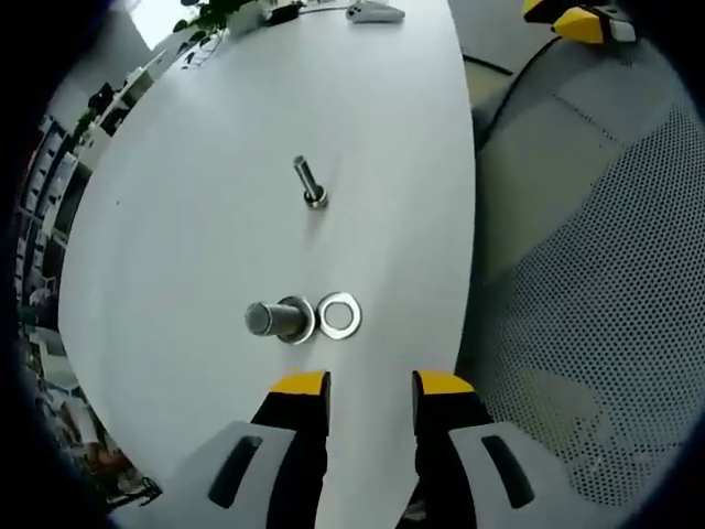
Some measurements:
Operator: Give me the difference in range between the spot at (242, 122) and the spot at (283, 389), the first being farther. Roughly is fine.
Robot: Approximately 6 in
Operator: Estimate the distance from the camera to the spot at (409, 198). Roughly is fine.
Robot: Approximately 8 in
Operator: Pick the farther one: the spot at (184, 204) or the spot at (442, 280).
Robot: The spot at (184, 204)
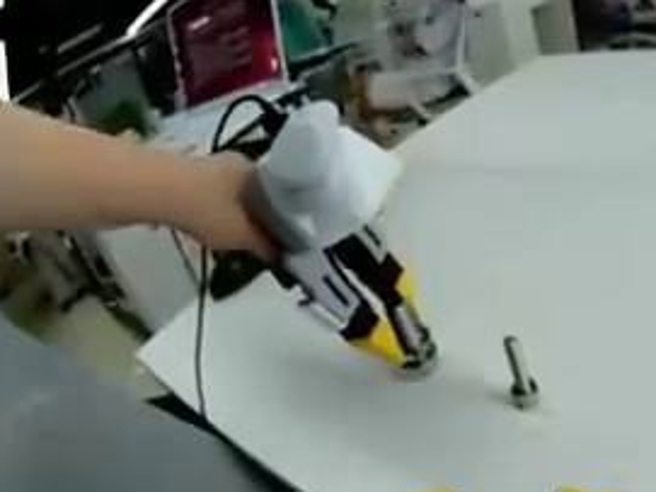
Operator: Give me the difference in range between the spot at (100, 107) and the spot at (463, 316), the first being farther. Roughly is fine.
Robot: Approximately 187 in
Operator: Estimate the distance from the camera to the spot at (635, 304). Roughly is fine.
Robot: Approximately 14 in
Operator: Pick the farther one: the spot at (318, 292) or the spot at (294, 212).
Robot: The spot at (318, 292)
